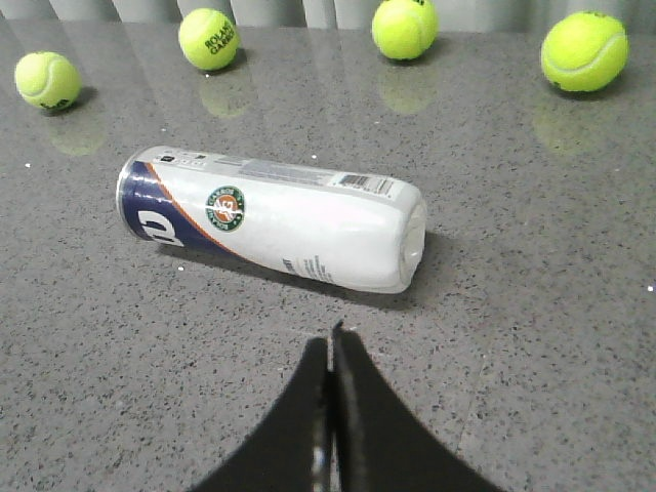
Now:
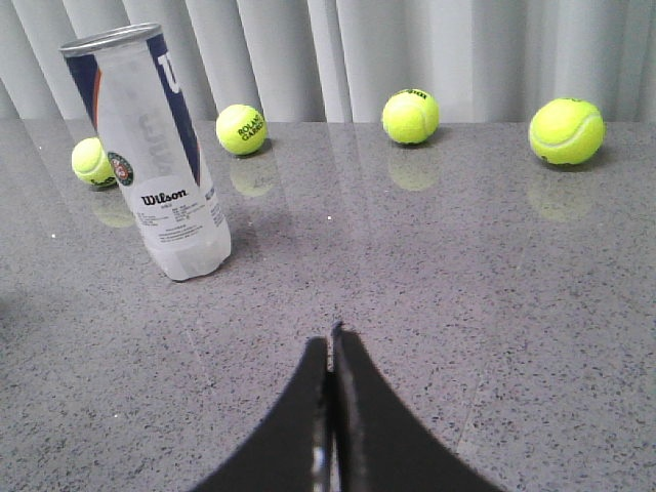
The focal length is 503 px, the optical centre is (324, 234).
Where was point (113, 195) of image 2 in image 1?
[68, 121]
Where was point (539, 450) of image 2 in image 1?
[548, 446]
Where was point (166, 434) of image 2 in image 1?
[144, 421]
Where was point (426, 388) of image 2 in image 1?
[426, 371]
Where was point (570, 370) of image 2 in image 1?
[581, 351]
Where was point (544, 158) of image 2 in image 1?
[557, 84]
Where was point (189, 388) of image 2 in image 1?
[166, 367]
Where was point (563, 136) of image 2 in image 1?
[581, 61]
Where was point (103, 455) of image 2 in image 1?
[77, 446]
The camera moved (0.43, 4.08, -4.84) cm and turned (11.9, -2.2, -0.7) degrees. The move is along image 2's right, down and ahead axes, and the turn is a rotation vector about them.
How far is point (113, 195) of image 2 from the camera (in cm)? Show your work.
In image 1: (68, 121)
Lens distortion: small
Without the rotation = (68, 121) rotated by (-11.9, 2.2, 0.7) degrees = (98, 226)
Shift in y = 226 - 195 = 31 px
Pixels from centre = 226 - 234 = -8 px
Depth = (focal length * move down - pixels from centre * move ahead) / shift = (503 * 4.08 - (-8) * (-4.84)) / 31 = (2052.24 - 38.72) / 31 = 2013.52 / 31 = 65.0 cm
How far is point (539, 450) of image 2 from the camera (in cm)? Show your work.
In image 1: (548, 446)
Lens distortion: small
Without the rotation = (548, 446) rotated by (-11.9, 2.2, 0.7) degrees = (598, 592)
Shift in y = 592 - 450 = 142 px
Pixels from centre = 592 - 234 = 358 px
Depth = (focal length * move down - pixels from centre * move ahead) / shift = (503 * 4.08 - 358 * (-4.84)) / 142 = (2052.24 - (-1732.72)) / 142 = 3784.96 / 142 = 26.7 cm
